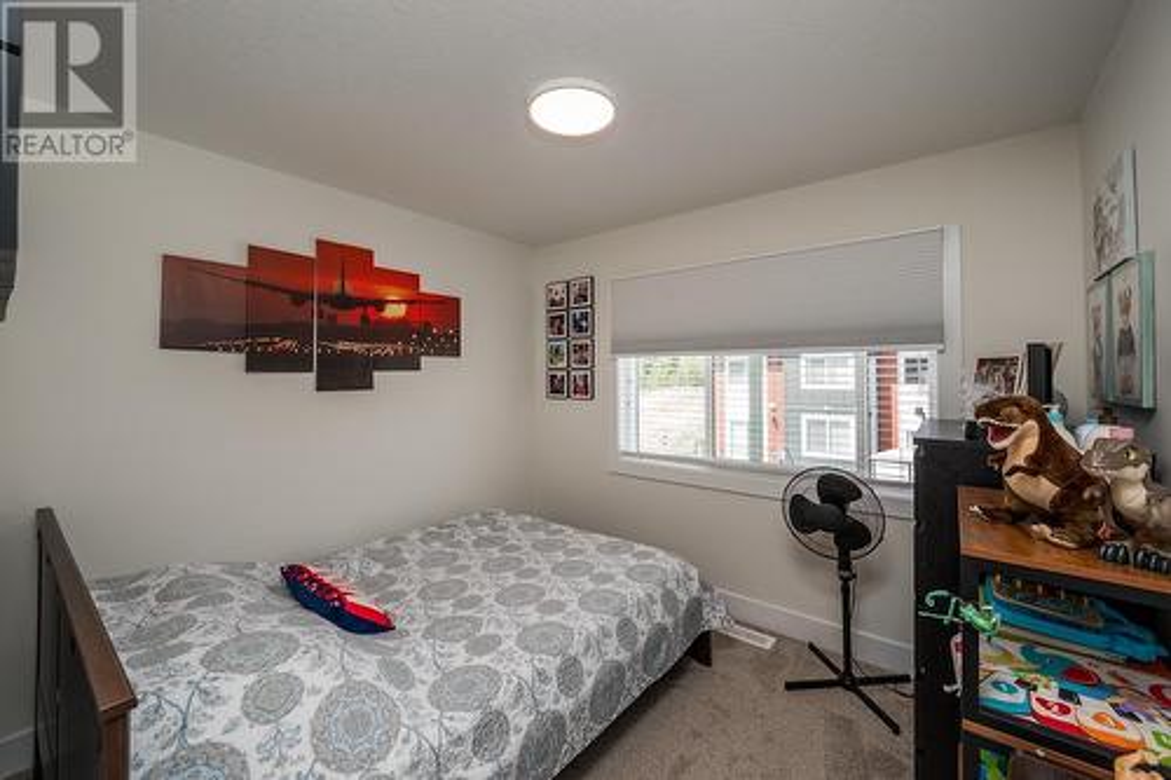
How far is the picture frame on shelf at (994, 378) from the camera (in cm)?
201.0
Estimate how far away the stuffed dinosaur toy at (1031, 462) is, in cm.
107.8
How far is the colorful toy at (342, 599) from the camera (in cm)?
172.0
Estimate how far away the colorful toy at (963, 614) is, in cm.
90.8
